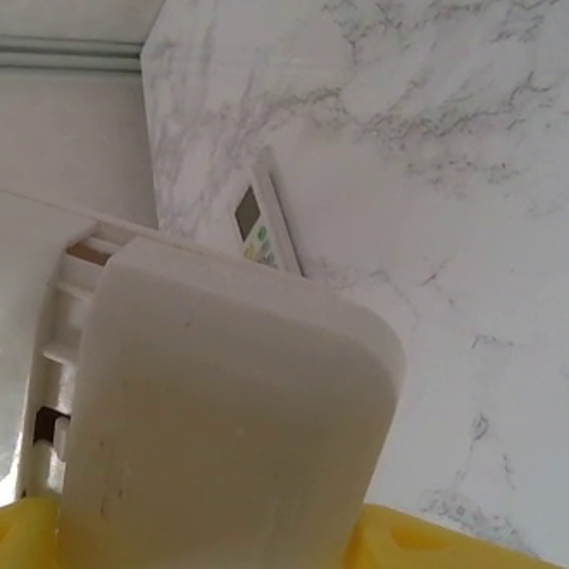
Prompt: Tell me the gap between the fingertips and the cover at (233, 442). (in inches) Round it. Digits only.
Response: 1

